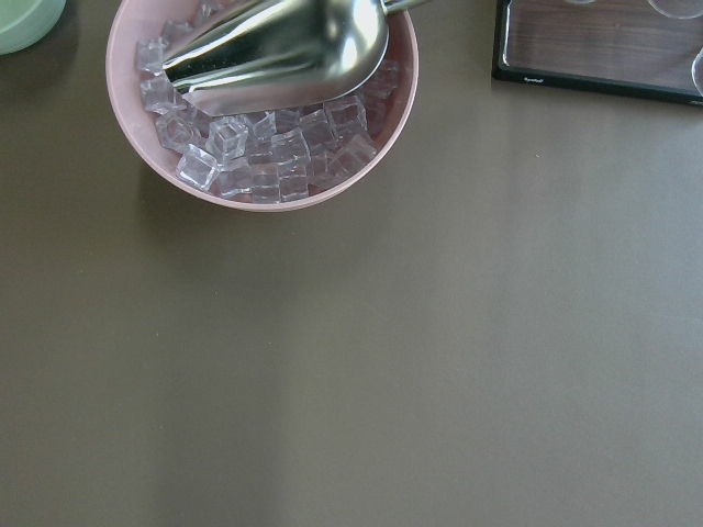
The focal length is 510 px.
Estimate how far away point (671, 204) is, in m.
0.426
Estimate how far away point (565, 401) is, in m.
0.398
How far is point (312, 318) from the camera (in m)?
0.398
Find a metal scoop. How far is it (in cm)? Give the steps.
Position in the image: (276, 49)
Opposite edges: (163, 67), (387, 39)
Apparent span = √((387 − 163)² + (67 − 39)²) = 226 px
True span ≈ 15.0 cm
Depth = focal length × true span ÷ apparent span = 510 × 15.0 ÷ 226 = 33.8 cm
